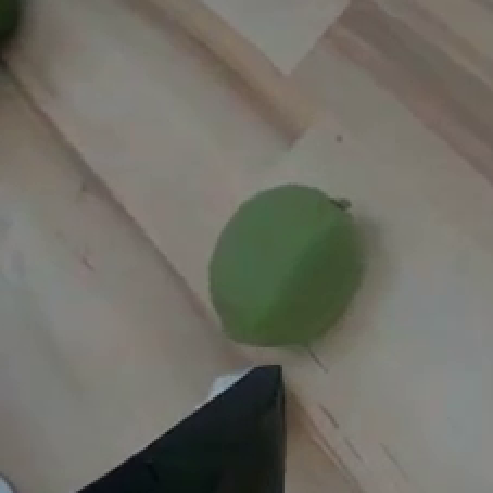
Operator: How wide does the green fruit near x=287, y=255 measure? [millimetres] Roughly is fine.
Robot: Approximately 53 mm.
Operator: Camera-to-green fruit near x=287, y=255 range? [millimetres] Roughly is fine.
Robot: Approximately 238 mm.
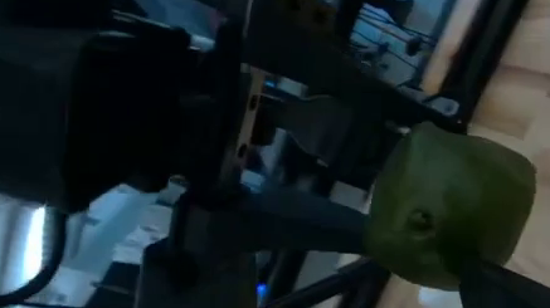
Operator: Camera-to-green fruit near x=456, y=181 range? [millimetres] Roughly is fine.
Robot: Approximately 120 mm.
